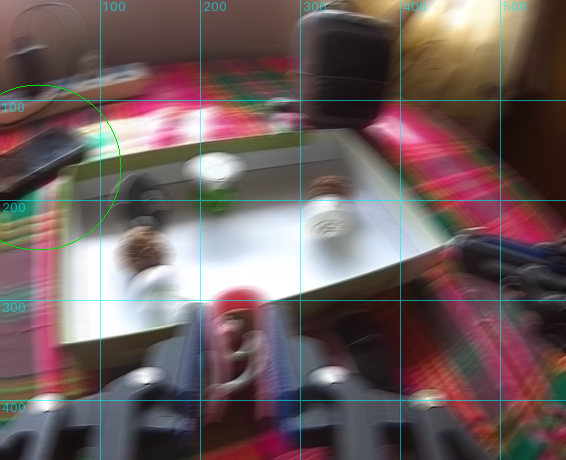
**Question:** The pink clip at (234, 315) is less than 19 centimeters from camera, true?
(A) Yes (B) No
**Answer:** A

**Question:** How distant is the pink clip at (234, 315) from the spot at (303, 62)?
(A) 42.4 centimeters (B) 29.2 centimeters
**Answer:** B

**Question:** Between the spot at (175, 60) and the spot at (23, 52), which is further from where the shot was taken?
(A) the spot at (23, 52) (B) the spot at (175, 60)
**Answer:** B

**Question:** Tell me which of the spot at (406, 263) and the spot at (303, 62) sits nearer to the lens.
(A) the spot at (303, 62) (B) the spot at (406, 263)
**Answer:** B

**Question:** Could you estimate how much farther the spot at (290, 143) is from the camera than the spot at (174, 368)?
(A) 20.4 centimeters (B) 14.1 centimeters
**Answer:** A

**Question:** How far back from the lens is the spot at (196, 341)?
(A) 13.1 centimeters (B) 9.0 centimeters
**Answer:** B

